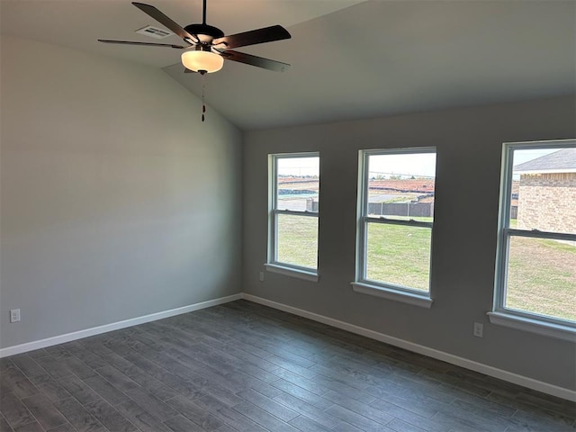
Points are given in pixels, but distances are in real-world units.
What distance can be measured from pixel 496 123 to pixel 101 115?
147 inches

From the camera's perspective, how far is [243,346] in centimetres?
396

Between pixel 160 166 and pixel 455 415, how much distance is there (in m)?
3.77

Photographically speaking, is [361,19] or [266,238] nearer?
[361,19]

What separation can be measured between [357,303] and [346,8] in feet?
9.43

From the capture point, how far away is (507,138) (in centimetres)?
327

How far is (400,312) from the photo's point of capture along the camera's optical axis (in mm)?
4004

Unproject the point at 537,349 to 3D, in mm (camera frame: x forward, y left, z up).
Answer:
(3182, -1987, -1063)

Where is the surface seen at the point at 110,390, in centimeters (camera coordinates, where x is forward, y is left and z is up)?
(310, 138, -135)

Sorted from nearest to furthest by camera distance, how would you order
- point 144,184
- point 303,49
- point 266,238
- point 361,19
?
point 361,19 < point 303,49 < point 144,184 < point 266,238

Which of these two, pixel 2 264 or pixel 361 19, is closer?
pixel 361 19

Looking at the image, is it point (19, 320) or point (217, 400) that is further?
point (19, 320)

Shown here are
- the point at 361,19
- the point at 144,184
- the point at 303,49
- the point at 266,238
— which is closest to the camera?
the point at 361,19

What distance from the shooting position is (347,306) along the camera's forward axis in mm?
4430

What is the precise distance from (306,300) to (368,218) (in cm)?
132

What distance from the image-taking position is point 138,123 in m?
4.40

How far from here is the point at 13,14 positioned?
10.0ft

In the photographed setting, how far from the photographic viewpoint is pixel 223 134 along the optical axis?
5.24 m

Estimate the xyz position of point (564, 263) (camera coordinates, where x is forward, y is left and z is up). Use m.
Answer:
(3.14, -2.17, -0.37)

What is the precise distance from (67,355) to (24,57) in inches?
108

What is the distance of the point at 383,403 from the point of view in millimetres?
2965

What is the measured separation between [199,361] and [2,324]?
5.95 ft

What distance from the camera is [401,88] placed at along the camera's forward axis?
3508 millimetres
